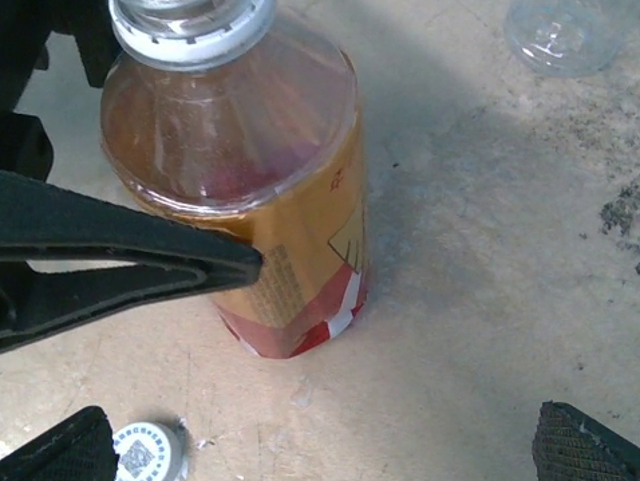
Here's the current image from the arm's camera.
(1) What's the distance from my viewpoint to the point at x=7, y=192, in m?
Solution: 0.095 metres.
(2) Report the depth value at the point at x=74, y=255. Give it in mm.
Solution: 102 millimetres.
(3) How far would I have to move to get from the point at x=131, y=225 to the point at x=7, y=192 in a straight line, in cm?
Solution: 2.2 centimetres.
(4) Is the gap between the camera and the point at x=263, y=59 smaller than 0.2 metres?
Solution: Yes.
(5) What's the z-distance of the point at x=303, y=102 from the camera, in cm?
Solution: 11.7 centimetres.
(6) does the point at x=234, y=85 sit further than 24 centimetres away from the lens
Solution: No.
